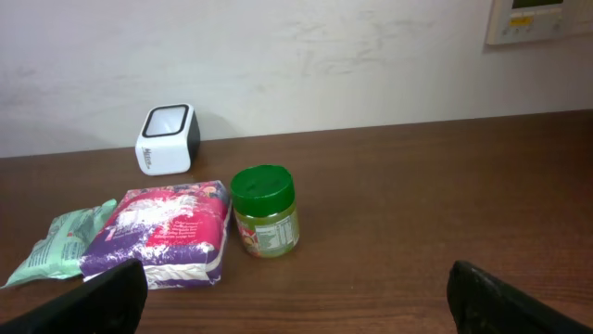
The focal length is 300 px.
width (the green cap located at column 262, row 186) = 6.4 centimetres
